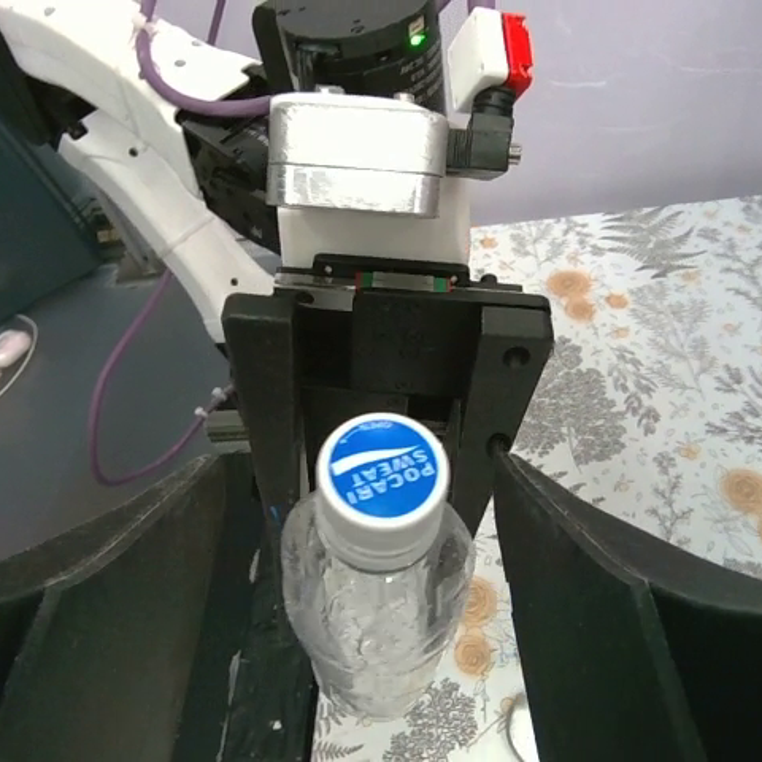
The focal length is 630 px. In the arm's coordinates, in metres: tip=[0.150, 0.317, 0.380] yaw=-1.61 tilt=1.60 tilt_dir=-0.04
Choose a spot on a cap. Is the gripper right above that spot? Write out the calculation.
Cap: pixel (383, 464)
Where the gripper would land: (358, 468)
Offset right in the picture ≈ 0.008 m
Offset up in the picture ≈ -0.006 m
Picture right, in the arm's axes = (cos(yaw), sin(yaw)) = (cos(-1.61), sin(-1.61)) = (-0.039, -0.999)
Picture up, in the arm's axes = (-sin(yaw), cos(yaw)) = (0.999, -0.039)
Move = offset right × picture right + offset up × picture up = 0.008 × (-0.039, -0.999) + (-0.006) × (0.999, -0.039) = (-0.006, -0.008) m
Target = tip + move = (0.150, 0.317) + (-0.006, -0.008) = (0.144, 0.309) m
Length of the move = √((-0.006)² + (-0.008)²) = 0.010 m
Lined up (within 0.02 m)? 0.010 < 0.02, so yes
